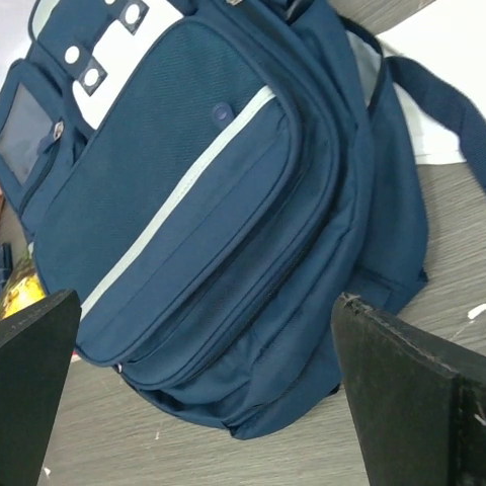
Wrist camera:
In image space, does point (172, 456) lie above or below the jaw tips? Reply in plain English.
Point (172, 456) appears below the jaw tips in the image.
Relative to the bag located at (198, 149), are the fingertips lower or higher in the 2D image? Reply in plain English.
The fingertips are lower in the 2D image.
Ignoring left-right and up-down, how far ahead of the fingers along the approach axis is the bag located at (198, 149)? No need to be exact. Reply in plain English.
Roughly 15 cm ahead of the tips.
